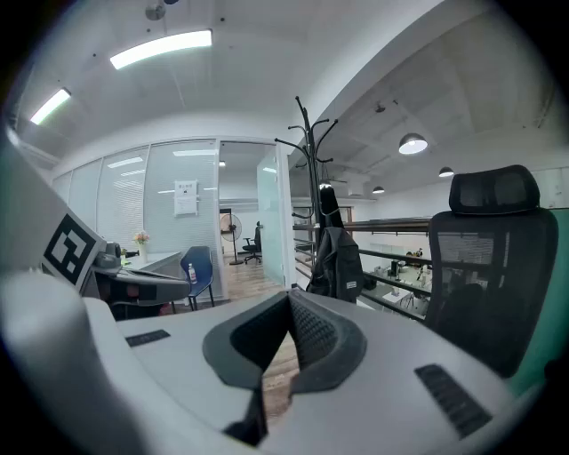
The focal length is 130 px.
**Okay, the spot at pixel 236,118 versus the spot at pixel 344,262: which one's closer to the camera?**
The spot at pixel 344,262

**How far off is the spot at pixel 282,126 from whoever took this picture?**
1.94 m

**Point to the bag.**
338,261

